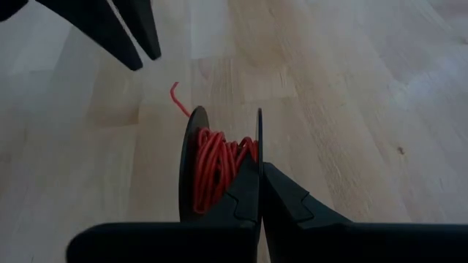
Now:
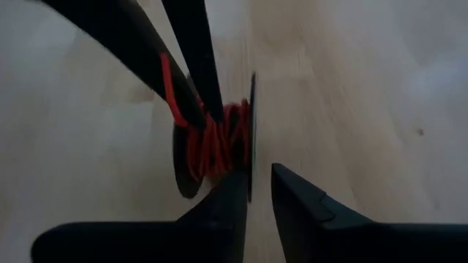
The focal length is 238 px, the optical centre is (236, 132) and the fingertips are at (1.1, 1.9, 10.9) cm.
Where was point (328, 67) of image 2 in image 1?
[310, 84]
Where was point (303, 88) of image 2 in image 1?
[286, 107]
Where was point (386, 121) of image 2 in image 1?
[367, 138]
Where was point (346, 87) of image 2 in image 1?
[328, 103]
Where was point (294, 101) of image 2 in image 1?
[277, 120]
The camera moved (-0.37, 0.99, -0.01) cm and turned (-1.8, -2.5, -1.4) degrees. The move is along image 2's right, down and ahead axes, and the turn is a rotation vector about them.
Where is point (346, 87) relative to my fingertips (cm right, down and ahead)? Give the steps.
In image 1: (328, 103)
Lens distortion: small, but the point shifts too little to triangulate reliably
Depth by eye ≈ 18.1 cm
Right of the camera = (x - centre x) * depth / focal length = (346 - 236) * 18.1 / 238 = 8.4 cm
Down from the camera = (y - centre y) * depth / focal length = (87 - 132) * 18.1 / 238 = -3.4 cm
Offset = (right, down, depth) - fingertips = (8.4, -3.4, 18.1) - (1.1, 1.9, 10.9) = (7.3, -5.3, 7.2) cm
Is that point where the fingertips would close? no
